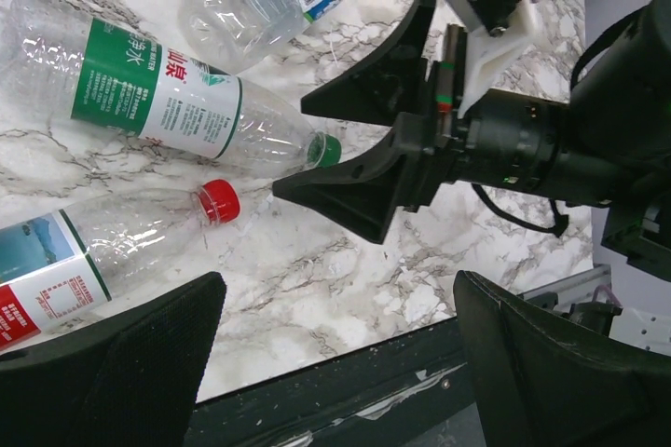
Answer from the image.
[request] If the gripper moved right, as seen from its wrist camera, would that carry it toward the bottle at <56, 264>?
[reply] No
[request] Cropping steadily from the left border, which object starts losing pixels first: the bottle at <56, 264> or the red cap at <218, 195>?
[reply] The bottle
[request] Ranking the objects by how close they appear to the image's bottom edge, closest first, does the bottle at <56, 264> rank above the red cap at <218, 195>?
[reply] Yes
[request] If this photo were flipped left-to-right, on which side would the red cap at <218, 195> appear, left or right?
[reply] Right
